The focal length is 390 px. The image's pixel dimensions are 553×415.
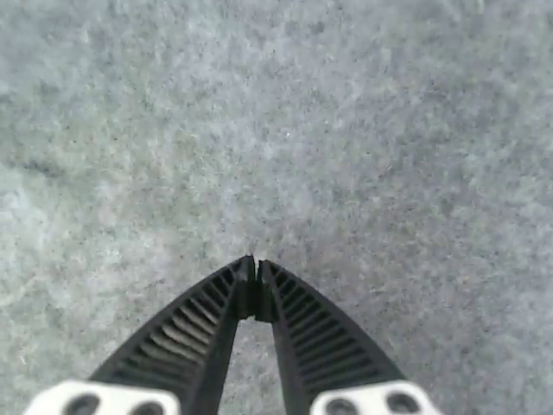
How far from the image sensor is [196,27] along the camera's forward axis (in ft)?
0.50

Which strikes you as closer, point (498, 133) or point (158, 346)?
point (158, 346)

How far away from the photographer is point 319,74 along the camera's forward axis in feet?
0.49

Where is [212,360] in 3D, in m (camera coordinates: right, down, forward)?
(-0.017, 0.035, 0.090)

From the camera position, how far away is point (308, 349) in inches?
3.60

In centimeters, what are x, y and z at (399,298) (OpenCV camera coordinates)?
(4.1, 3.2, 13.8)

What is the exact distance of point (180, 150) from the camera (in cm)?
14.8

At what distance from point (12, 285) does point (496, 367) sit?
0.575 ft

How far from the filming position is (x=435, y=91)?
0.481 ft

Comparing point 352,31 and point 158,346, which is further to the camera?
point 352,31

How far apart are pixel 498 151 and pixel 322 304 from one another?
0.09 metres

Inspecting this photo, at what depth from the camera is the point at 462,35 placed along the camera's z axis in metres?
0.15

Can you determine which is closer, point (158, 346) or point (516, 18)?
point (158, 346)

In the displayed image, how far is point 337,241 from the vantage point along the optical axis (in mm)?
142

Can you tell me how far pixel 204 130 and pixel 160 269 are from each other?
0.178 feet

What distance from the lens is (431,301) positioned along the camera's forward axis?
138mm

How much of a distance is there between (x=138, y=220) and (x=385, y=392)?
4.15 inches

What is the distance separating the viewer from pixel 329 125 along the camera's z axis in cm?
14.7

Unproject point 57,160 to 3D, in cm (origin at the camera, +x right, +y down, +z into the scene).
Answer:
(-8.6, -1.8, 14.8)

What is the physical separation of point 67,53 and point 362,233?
0.437ft

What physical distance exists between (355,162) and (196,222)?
6.3 cm
